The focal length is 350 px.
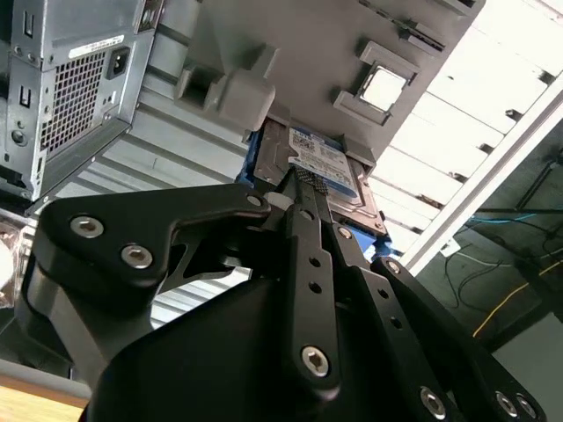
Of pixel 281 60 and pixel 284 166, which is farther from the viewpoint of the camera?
pixel 281 60

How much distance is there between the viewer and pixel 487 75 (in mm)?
330

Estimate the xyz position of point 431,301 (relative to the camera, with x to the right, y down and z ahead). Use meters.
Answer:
(0.046, 0.028, 0.105)

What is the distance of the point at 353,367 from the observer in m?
0.074

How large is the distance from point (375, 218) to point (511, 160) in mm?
224

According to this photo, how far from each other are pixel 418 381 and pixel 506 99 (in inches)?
14.37

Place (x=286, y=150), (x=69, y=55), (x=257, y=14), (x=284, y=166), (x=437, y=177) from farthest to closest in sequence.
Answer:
(x=437, y=177) > (x=257, y=14) > (x=286, y=150) > (x=284, y=166) > (x=69, y=55)

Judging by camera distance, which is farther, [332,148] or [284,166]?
[332,148]

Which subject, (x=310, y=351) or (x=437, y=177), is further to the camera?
(x=437, y=177)

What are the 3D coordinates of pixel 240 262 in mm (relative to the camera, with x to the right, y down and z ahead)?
(-12, 17, 110)

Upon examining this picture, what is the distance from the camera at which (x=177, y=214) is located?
9.0 cm

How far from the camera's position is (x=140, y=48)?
317 mm

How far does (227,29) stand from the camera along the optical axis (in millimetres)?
313

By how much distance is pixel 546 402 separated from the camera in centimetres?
146.0

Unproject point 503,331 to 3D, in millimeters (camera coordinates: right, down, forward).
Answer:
(1111, 604, 1714)

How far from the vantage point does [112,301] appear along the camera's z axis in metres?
0.068

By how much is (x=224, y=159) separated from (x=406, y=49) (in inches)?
8.30

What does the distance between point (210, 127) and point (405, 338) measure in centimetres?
32.8

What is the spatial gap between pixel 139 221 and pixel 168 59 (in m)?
0.302

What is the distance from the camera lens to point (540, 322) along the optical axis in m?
1.595

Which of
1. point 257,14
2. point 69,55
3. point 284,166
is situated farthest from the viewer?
point 257,14

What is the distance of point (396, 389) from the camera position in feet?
0.219

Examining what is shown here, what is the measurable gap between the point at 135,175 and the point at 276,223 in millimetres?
334
